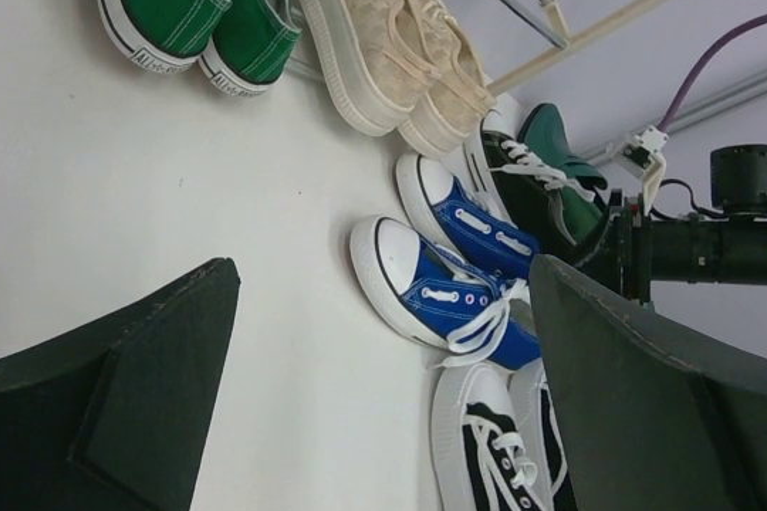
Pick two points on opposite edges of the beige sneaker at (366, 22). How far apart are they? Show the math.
Actual size ≈ 9.9 cm
Opposite edges: (313, 40), (416, 7)
Size in pixels = √((416 − 313)² + (40 − 7)²) = 108 px
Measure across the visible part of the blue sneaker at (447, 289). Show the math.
Actual size ≈ 8.4 cm
Opposite edges: (422, 343), (461, 260)
Size in pixels = √((461 − 422)² + (343 − 260)²) = 92 px
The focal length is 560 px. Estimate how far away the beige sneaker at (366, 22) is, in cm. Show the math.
Depth = focal length × actual size ÷ size in pixels = 560 × 9.9 ÷ 108 = 51.3 cm
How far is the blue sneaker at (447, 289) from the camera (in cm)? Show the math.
Depth = focal length × actual size ÷ size in pixels = 560 × 8.4 ÷ 92 = 51.1 cm
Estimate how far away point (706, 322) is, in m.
0.852
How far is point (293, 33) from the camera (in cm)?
37.7
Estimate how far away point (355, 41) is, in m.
0.478
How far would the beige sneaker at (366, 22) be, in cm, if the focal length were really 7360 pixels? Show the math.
Depth = focal length × actual size ÷ size in pixels = 7360 × 9.9 ÷ 108 = 674.7 cm
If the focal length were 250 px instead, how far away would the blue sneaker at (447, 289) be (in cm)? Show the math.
Depth = focal length × actual size ÷ size in pixels = 250 × 8.4 ÷ 92 = 22.8 cm
